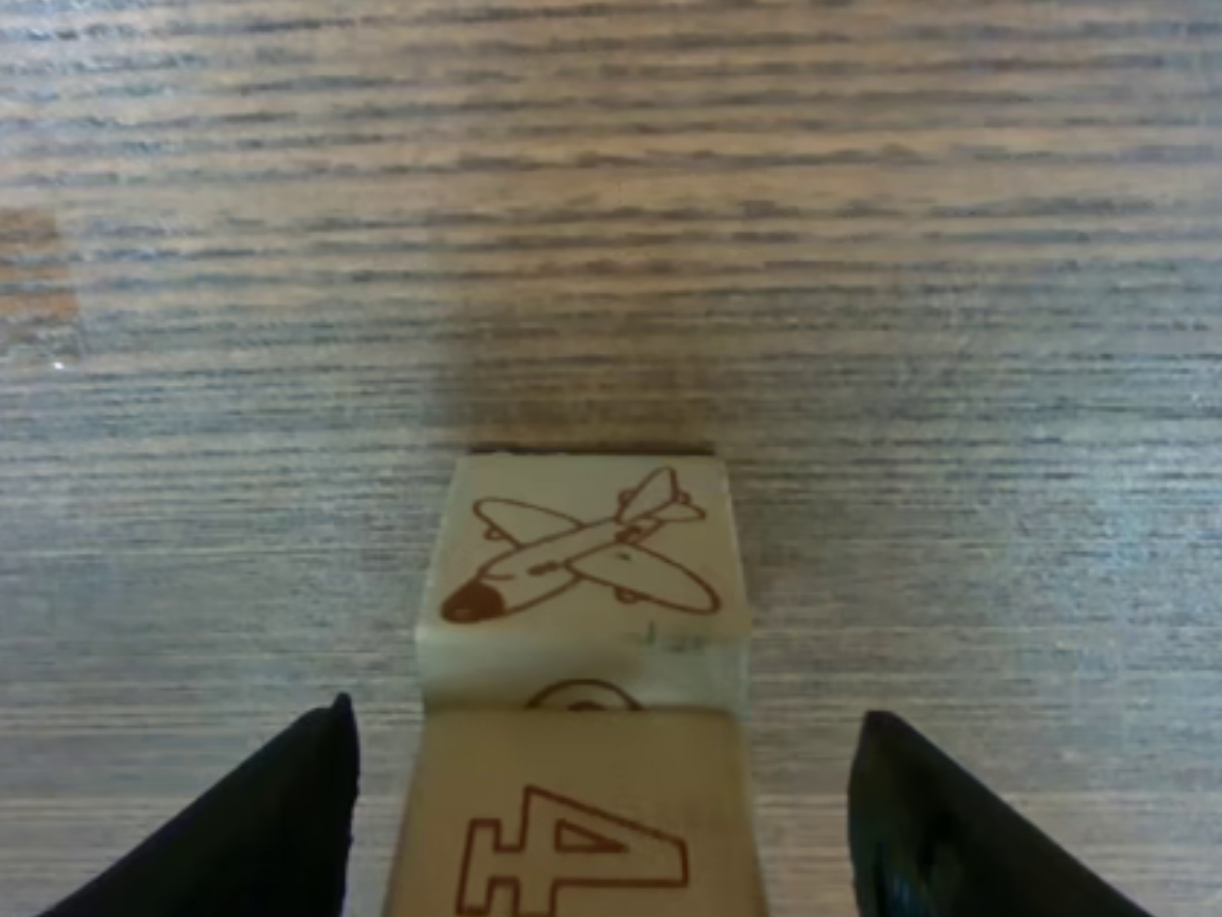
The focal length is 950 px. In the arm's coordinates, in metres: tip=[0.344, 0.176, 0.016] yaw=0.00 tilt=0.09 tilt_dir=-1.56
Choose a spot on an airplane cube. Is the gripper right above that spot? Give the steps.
Airplane cube: at (584, 616)
Spot straight below the gripper: (603, 579)
Error right in the picture ≈ -0.001 m
Error up in the picture ≈ 0.019 m (as if seen from straight overhead; perspective puts the point's pixel below the landing spot)
Picture right, in the arm's axes = (cos(yaw), sin(yaw)) = (cos(0.00), sin(0.00)) = (1.000, 0.000)
Picture up, in the arm's axes = (-sin(yaw), cos(yaw)) = (0.000, 1.000)
Move = error right × picture right + error up × picture up = -0.001 × (1.000, 0.000) + 0.019 × (0.000, 1.000) = (-0.001, 0.019) m
Target = tip + move = (0.344, 0.176) + (-0.001, 0.019) = (0.343, 0.195) m
Length of the move = √((-0.001)² + 0.019²) = 0.019 m
Lined up (within 0.02 m)? 0.019 < 0.02, so yes
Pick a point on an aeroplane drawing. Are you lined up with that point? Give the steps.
Aeroplane drawing: at (570, 552)
Spot straight below the gripper: (603, 579)
Error right in the picture ≈ -0.003 m
Error up in the picture ≈ 0.019 m
Picture right, in the arm's axes = (cos(yaw), sin(yaw)) = (cos(0.00), sin(0.00)) = (1.000, 0.000)
Picture up, in the arm's axes = (-sin(yaw), cos(yaw)) = (0.000, 1.000)
Move = error right × picture right + error up × picture up = -0.003 × (1.000, 0.000) + 0.019 × (0.000, 1.000) = (-0.003, 0.019) m
Target = tip + move = (0.344, 0.176) + (-0.003, 0.019) = (0.341, 0.195) m
Length of the move = √((-0.003)² + 0.019²) = 0.019 m
Lined up (within 0.02 m)? 0.019 < 0.02, so yes
